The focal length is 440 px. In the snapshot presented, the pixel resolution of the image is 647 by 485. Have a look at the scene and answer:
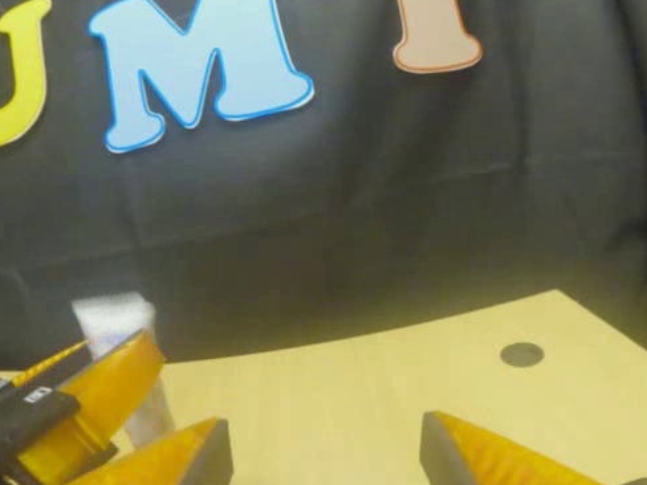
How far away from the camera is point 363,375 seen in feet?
2.046

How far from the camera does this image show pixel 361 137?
2.697ft

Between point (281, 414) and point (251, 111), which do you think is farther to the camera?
point (251, 111)

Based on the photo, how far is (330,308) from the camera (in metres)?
0.901

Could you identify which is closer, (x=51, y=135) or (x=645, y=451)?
(x=645, y=451)

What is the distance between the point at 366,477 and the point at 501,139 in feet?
2.439

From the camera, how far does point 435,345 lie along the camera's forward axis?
67.4 centimetres

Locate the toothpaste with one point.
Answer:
(113, 320)

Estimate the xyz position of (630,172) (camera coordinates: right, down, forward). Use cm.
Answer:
(63.8, -17.6, 74.0)

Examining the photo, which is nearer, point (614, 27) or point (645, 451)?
point (645, 451)

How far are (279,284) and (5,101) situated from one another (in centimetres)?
84.5

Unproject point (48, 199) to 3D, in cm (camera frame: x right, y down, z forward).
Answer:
(-61.6, -12.1, 84.4)

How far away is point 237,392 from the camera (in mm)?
629

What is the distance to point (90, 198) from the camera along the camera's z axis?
0.852 metres

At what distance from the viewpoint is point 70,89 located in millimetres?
814

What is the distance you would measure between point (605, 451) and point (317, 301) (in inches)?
25.40

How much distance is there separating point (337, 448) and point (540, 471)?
1.406 feet

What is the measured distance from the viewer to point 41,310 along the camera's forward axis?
2.825 ft
